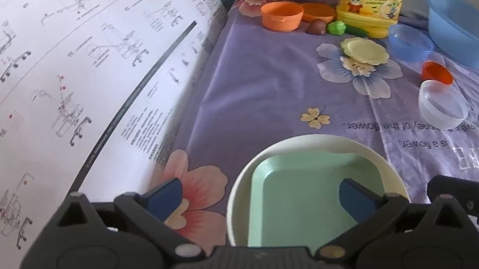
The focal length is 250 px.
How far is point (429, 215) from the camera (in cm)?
6.9
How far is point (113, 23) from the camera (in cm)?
31.0
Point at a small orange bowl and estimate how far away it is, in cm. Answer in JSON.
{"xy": [285, 22], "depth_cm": 47.6}
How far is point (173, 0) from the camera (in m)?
0.441
